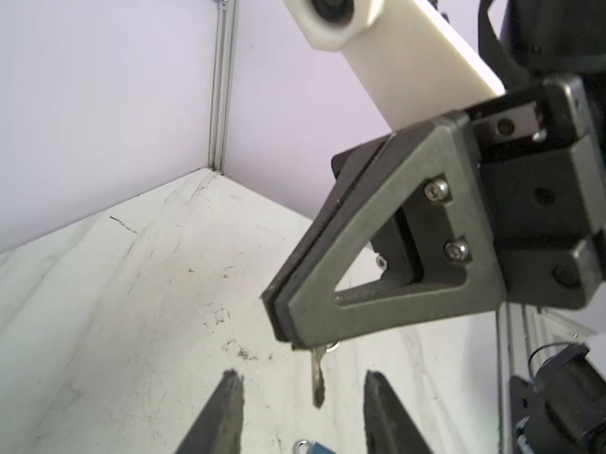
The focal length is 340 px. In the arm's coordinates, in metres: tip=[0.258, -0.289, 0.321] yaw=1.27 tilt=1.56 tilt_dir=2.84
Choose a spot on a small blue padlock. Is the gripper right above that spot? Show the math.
Small blue padlock: at (314, 452)
Where the gripper would land: below the image
Error right in the image ≈ 0.069 m
Error up in the image ≈ 0.145 m
Image right, in the arm's axes = (cos(yaw), sin(yaw)) = (cos(1.27), sin(1.27)) = (0.296, 0.955)
Image up, in the arm's axes = (-sin(yaw), cos(yaw)) = (-0.955, 0.296)
Move = error right · image right + error up · image up = 0.069 · (0.296, 0.955) + 0.145 · (-0.955, 0.296) = (-0.118, 0.109) m
Target = tip + move = (0.258, -0.289) + (-0.118, 0.109) = (0.140, -0.180) m
Length of the move = √((-0.118)² + 0.109²) = 0.161 m
Lined up (within 0.02 m)? 0.161 ≥ 0.02, so no
